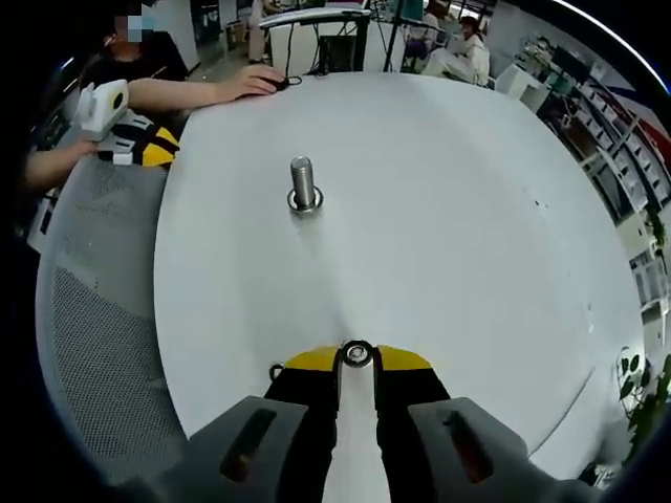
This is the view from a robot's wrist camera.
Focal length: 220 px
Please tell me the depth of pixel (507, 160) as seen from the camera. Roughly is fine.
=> ~13 inches
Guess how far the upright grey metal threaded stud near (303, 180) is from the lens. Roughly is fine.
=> ~8 inches
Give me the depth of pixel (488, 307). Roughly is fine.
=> ~8 inches
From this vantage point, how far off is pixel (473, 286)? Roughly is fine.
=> ~8 inches
